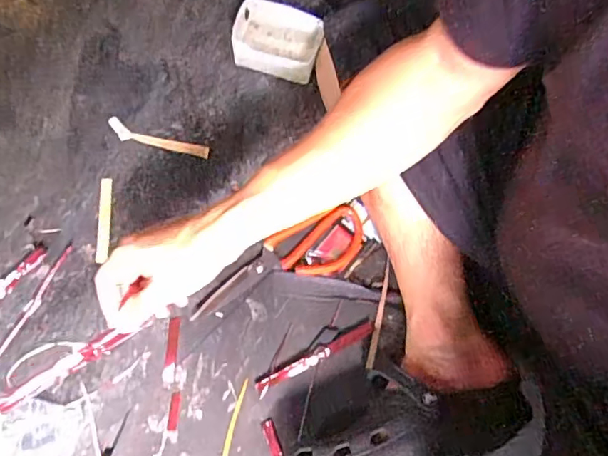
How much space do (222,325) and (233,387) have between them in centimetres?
7.0

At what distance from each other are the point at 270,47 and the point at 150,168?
212 mm

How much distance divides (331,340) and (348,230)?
0.136 m

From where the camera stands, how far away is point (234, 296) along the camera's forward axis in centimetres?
60.1

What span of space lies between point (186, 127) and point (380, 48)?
9.95 inches

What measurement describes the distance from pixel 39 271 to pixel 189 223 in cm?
27.6

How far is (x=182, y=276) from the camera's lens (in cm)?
43.4

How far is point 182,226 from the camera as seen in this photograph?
43.1 centimetres

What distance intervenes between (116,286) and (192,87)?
0.980ft

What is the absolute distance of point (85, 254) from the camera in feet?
2.002

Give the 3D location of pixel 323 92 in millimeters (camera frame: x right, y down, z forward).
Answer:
(23, -164, 644)

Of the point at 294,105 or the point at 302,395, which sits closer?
the point at 302,395

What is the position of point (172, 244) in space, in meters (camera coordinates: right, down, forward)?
(-0.105, 0.013, 0.423)

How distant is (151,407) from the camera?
58.0 centimetres

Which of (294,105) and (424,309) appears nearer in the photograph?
(424,309)

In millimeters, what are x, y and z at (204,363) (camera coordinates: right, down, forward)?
(-112, 152, 596)

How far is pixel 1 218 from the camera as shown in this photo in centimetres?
61.6

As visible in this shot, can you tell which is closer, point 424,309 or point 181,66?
point 424,309

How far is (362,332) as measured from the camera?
60.4 cm

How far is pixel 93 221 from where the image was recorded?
0.620m

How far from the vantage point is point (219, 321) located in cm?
60.2
